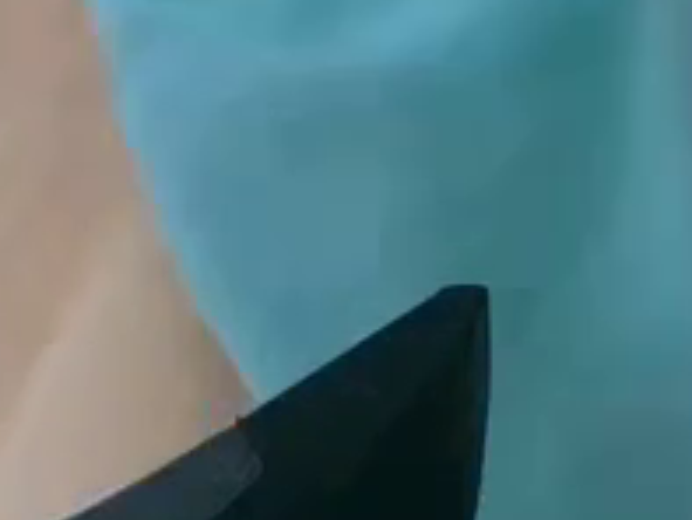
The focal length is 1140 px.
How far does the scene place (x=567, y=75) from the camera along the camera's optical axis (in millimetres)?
151

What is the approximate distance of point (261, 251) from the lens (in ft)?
0.497

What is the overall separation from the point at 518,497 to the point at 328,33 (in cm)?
6.7

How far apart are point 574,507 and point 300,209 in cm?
5.1

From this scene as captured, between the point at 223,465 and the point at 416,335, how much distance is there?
25mm

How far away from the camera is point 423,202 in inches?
5.94

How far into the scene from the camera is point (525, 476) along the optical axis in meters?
0.142

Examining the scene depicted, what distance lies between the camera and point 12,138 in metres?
0.174

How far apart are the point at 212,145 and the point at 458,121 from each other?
3.2cm

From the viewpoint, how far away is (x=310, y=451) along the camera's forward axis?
7.5 cm

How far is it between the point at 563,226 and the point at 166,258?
0.054m

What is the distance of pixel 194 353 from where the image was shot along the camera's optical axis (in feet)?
0.511

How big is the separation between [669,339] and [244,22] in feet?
0.236

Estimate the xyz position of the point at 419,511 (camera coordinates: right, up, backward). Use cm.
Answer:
(0.6, -1.8, -8.5)

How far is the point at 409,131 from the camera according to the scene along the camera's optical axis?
0.499ft

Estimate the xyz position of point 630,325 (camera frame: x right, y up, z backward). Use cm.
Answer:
(3.6, -0.9, -14.4)

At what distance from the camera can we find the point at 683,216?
0.471ft

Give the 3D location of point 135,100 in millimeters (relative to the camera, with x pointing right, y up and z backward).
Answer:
(-27, 21, -159)
